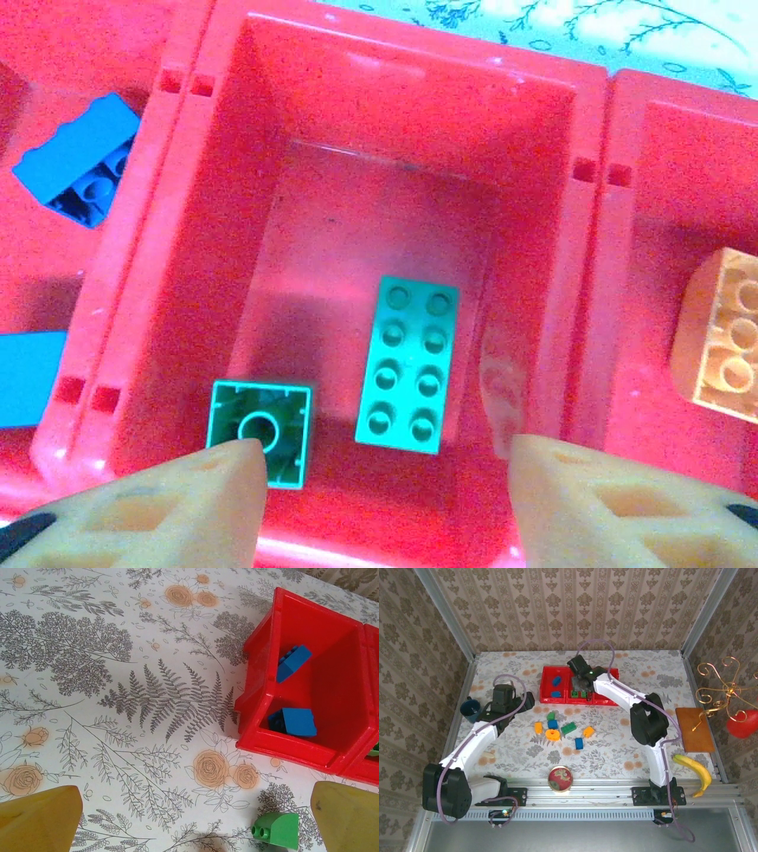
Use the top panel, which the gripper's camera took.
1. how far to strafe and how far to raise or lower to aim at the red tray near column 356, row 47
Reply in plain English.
Jog 0.01 m to the left and 0.08 m up.
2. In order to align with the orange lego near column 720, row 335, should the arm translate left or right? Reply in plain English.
Looks like right.
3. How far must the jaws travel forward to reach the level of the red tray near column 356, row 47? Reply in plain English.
About 0.09 m, forward only.
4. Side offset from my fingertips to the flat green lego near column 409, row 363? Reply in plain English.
0.01 m to the right, more or less.
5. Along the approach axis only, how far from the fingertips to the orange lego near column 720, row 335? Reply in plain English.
Approx. 0.08 m.
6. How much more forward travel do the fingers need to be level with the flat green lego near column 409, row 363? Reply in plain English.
About 0.08 m.
